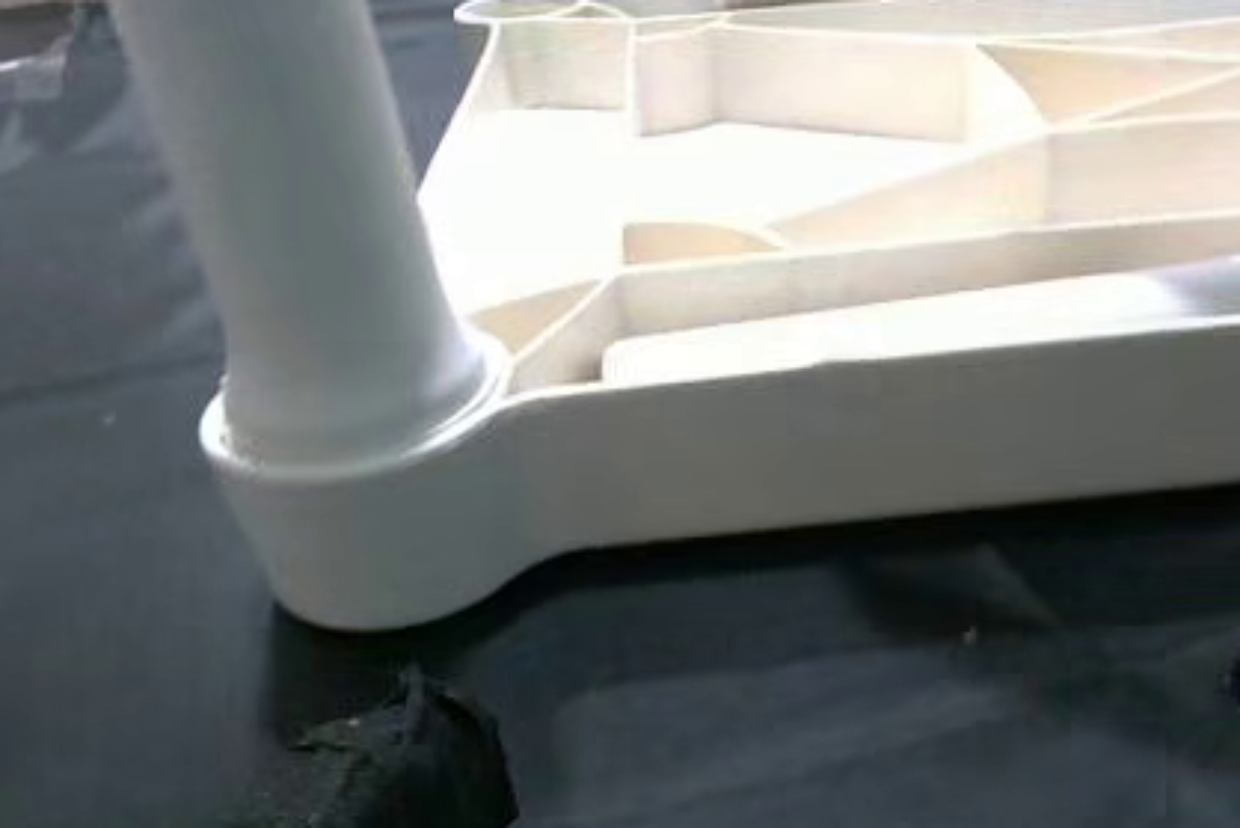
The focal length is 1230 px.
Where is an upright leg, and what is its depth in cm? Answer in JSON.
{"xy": [286, 197], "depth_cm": 17.2}
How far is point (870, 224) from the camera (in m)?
0.271
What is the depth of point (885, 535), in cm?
22.1
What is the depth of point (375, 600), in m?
0.202
